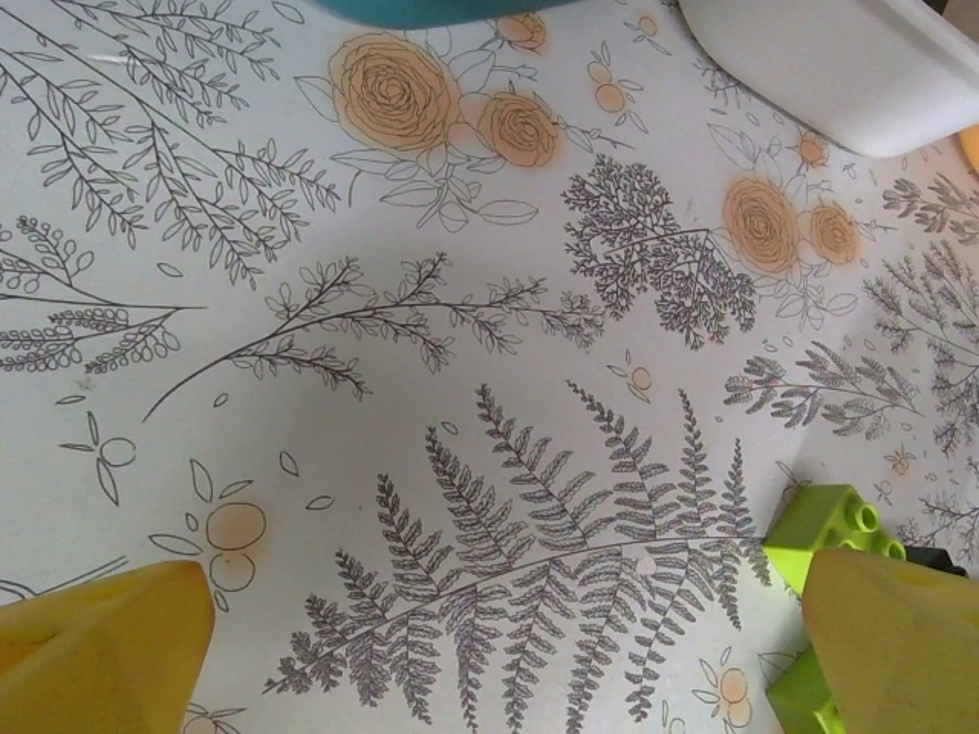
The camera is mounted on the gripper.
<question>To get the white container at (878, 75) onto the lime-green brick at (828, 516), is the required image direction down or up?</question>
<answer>Down</answer>
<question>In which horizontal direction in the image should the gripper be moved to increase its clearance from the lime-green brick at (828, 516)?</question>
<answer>Left</answer>
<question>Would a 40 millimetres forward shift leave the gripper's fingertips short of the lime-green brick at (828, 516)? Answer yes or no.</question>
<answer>Yes</answer>
